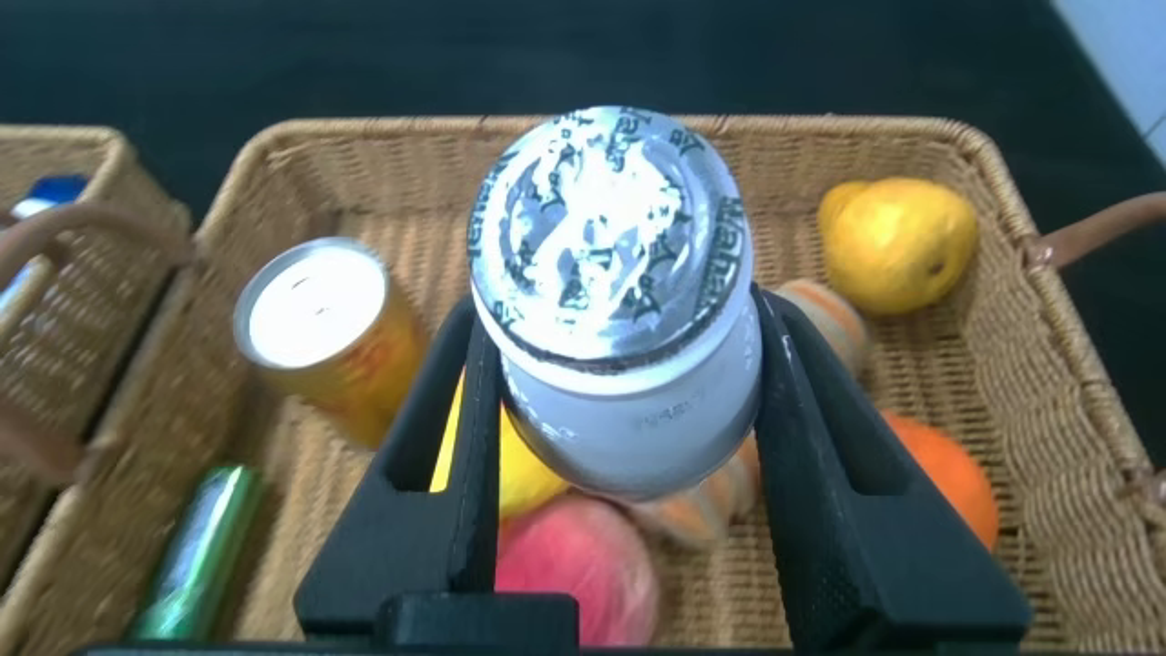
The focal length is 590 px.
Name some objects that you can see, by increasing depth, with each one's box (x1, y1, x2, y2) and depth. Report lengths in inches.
- orange fruit: [882, 410, 1000, 550], 8.1 in
- yellow lemon: [430, 375, 568, 519], 8.4 in
- orange can: [233, 237, 428, 448], 8.9 in
- green battery: [129, 466, 261, 641], 9.8 in
- wicker basket: [0, 118, 1166, 654], 10.9 in
- yellow lemon: [822, 179, 978, 315], 11.1 in
- wicker basket: [0, 126, 189, 616], 11.9 in
- yellow lemon: [818, 180, 871, 233], 12.9 in

